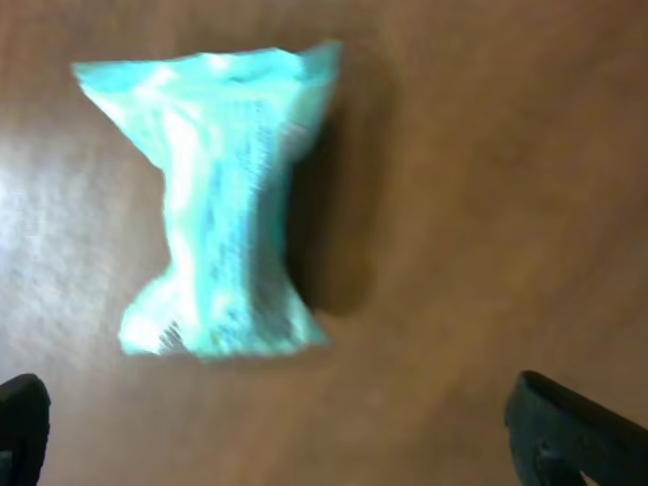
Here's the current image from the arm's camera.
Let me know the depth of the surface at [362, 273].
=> about 7.2 in
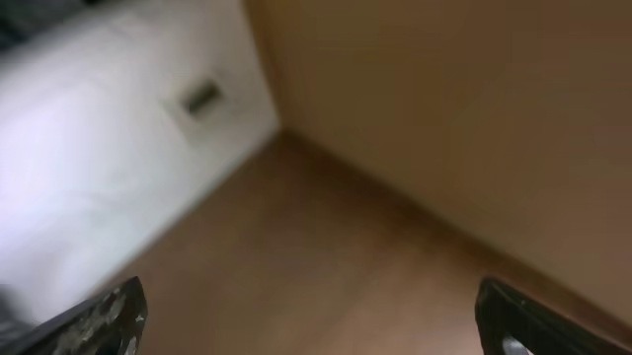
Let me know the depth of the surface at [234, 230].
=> about 27.0 in
